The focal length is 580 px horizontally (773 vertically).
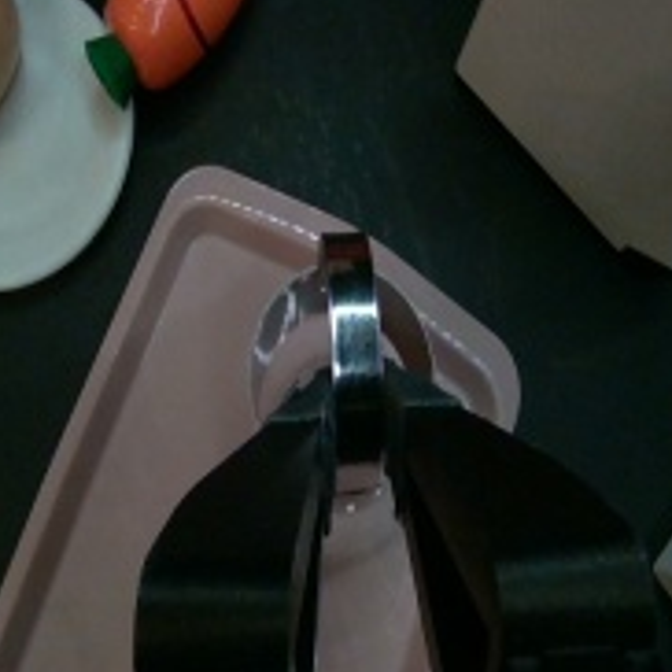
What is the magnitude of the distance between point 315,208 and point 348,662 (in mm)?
144

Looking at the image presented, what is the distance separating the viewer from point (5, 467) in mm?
239

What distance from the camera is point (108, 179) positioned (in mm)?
252

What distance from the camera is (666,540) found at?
9.70 inches

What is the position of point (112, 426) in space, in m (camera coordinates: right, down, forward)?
(-0.094, 0.028, 0.242)

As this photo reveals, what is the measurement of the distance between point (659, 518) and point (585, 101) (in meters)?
0.136

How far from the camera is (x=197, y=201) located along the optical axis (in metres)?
0.250

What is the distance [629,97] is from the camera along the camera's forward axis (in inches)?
8.88

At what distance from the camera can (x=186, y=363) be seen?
25.0 cm

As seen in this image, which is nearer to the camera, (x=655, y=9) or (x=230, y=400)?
(x=655, y=9)

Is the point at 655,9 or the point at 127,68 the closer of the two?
the point at 655,9

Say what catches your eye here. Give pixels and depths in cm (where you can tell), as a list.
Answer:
- pink plate (101, 577): 23.5 cm
- cookie cutter (348, 326)

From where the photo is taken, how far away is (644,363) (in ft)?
0.853

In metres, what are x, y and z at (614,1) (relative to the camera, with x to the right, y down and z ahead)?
(0.103, -0.092, 0.211)

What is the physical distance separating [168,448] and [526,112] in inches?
7.56

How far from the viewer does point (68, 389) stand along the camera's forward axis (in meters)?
0.245

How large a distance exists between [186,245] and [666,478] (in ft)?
0.732
